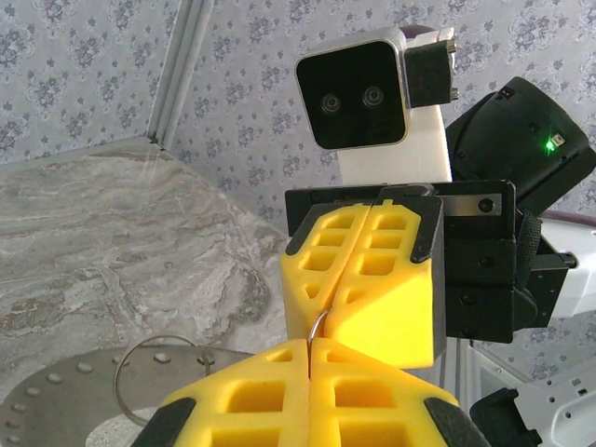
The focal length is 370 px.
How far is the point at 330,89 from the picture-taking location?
0.150 metres

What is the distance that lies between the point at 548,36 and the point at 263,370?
25.79 inches

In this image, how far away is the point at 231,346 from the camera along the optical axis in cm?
47.1

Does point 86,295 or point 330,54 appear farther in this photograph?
point 86,295

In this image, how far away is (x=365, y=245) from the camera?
0.121 meters

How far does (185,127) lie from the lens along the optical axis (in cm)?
81.3

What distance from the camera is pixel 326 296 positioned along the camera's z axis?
10.4 centimetres

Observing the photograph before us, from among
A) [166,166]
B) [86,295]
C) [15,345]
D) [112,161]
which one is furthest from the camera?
[166,166]

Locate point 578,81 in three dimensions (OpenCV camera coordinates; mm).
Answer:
(405, -209, 530)

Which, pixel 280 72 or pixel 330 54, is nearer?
pixel 330 54

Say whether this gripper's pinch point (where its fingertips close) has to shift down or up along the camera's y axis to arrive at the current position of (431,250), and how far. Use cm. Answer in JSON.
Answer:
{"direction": "up", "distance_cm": 2.7}

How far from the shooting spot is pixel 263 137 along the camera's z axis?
2.469 feet

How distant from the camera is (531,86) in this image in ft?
0.639

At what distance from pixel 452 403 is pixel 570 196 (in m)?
0.665

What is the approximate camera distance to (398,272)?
0.347 ft

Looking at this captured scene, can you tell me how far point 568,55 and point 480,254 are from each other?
55.1cm

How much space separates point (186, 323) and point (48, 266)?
0.180 metres

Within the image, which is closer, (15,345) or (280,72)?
(15,345)

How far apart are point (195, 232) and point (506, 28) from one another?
57.7 cm

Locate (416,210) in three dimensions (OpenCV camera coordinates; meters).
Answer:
(0.042, -0.005, 0.133)

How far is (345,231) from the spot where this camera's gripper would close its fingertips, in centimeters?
5.2

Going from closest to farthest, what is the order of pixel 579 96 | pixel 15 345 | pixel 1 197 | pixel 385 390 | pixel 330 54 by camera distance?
pixel 385 390 → pixel 330 54 → pixel 15 345 → pixel 1 197 → pixel 579 96

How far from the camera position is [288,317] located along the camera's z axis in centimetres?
11.4

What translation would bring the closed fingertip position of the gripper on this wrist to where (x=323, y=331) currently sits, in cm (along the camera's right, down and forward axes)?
(0.4, -0.6, 0.5)

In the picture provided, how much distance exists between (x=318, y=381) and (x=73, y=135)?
72.6 centimetres

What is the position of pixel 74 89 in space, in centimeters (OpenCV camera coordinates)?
(-37.3, -21.9, 59.0)

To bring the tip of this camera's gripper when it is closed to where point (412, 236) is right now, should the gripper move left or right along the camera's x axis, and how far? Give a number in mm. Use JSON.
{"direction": "right", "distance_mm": 35}
